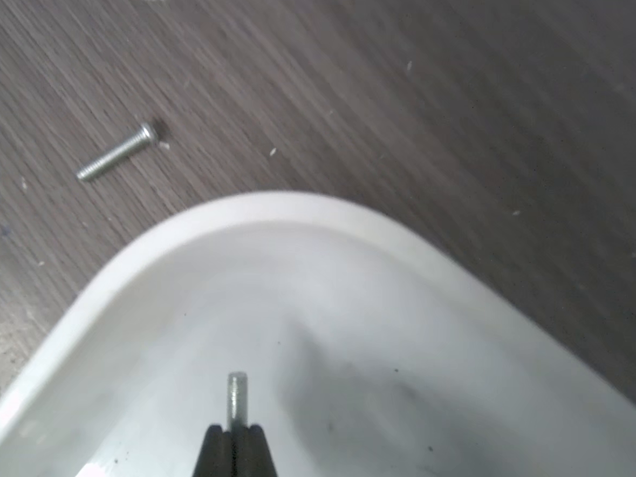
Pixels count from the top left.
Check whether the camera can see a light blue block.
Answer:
no
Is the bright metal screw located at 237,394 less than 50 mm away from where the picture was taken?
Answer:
no
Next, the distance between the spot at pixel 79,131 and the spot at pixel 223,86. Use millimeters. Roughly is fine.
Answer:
56 mm
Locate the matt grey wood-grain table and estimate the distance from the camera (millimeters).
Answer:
471,49, 153 mm
